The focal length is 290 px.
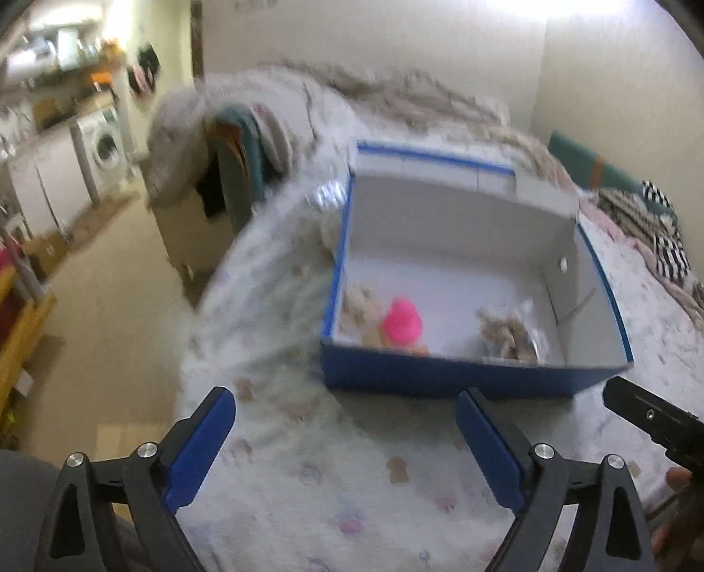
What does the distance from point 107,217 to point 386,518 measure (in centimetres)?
244.7

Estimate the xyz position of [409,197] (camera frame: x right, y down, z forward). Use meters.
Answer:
(0.074, -0.114, 0.358)

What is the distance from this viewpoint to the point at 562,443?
24.1cm

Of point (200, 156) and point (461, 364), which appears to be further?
point (200, 156)

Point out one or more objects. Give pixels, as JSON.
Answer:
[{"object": "washing machine", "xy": [103, 144]}]

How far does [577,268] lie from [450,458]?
0.312m

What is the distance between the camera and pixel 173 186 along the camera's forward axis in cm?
58.5

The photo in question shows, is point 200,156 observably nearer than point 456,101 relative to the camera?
Yes

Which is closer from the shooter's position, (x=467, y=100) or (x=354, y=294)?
(x=354, y=294)

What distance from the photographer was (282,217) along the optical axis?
520 millimetres

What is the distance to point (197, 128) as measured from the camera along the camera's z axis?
0.507 meters

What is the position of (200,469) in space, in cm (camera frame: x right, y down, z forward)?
(-4.7, 5.6, 6.9)

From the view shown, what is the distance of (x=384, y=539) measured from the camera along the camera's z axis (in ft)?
0.575

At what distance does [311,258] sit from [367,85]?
1342mm

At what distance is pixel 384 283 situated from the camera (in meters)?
0.389

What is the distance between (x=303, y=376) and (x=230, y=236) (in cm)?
72.9

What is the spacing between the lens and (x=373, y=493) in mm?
211

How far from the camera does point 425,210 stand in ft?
1.219
